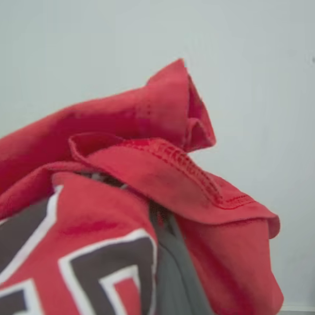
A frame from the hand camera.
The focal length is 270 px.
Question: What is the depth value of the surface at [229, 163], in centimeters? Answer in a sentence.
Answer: Along the camera's viewing axis, the surface at [229, 163] is 52.7 centimetres out.

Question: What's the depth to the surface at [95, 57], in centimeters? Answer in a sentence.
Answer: Seen from the camera, the surface at [95, 57] lies at a depth of 53.7 centimetres.

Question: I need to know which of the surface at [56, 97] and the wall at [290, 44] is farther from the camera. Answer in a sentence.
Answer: Measured from the camera, the farther of the surface at [56, 97] and the wall at [290, 44] is the surface at [56, 97].

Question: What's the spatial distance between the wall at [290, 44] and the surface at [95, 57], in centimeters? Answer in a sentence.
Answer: The distance of the wall at [290, 44] from the surface at [95, 57] is about 34.9 centimetres.

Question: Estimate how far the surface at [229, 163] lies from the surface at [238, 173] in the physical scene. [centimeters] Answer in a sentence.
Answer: Between the surface at [238, 173] and the surface at [229, 163], the distance is 2.8 centimetres.

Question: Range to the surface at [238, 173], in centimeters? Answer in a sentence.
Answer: The camera is separated from the surface at [238, 173] by 53.0 centimetres.

